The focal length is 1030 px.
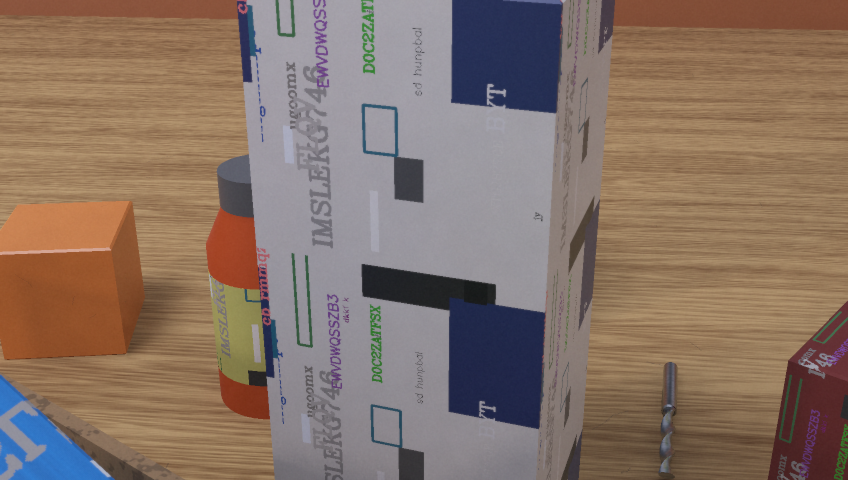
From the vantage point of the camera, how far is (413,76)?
22.1 cm

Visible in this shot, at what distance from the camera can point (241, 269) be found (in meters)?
0.368

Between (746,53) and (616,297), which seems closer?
(616,297)

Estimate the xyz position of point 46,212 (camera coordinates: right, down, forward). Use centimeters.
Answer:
(-16.4, -1.2, 44.8)

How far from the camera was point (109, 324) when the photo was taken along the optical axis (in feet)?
1.411

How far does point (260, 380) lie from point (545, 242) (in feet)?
0.625

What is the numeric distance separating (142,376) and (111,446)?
171 millimetres

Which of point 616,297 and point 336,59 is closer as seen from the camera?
point 336,59

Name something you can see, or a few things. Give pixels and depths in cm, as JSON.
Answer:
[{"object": "cube", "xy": [69, 280], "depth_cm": 42.0}]

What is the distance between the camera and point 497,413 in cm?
24.9

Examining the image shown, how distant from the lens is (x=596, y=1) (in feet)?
0.795

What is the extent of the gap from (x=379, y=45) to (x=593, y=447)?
8.25 inches

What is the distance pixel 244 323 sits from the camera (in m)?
0.378

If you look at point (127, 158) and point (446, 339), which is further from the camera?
point (127, 158)

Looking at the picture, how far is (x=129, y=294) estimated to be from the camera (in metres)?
0.448

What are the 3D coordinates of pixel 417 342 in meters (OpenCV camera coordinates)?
(-0.002, 0.025, 0.248)

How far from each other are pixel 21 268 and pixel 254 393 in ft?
0.366

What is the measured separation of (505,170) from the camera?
0.730 feet
